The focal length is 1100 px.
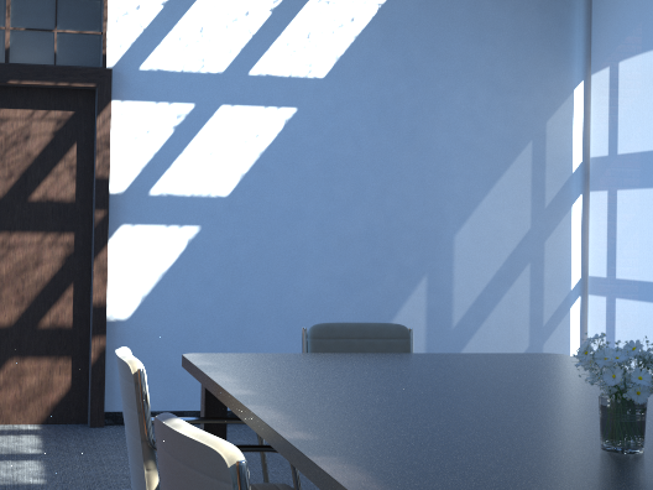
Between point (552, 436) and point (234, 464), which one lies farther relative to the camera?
point (552, 436)

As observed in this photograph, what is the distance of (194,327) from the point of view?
759 centimetres

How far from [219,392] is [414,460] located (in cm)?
129

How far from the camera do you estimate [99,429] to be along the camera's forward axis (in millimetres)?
7258

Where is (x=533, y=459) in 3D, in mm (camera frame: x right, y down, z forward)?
(509, 530, 2798)

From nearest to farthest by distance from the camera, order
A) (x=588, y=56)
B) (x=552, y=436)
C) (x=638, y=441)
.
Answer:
(x=638, y=441), (x=552, y=436), (x=588, y=56)

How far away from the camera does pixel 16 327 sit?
731 centimetres

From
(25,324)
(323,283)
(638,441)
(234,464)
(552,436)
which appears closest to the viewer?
(234,464)

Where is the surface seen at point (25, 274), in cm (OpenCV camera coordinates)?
(-205, 20, 732)

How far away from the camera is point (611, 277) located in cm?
797

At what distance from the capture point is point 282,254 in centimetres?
775

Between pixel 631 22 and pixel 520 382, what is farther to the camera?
pixel 631 22

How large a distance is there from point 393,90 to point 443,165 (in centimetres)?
65

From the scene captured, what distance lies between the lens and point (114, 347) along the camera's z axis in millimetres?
7440

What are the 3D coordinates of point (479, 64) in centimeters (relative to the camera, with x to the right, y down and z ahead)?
(111, -132, 813)

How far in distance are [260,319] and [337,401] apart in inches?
163

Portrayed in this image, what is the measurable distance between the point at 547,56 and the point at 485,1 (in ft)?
2.04

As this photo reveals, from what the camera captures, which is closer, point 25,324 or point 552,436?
point 552,436

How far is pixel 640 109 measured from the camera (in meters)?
7.64

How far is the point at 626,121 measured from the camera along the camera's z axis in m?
7.79

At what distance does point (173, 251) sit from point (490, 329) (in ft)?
7.89

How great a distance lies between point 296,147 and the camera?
776 cm

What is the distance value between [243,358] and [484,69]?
4143mm
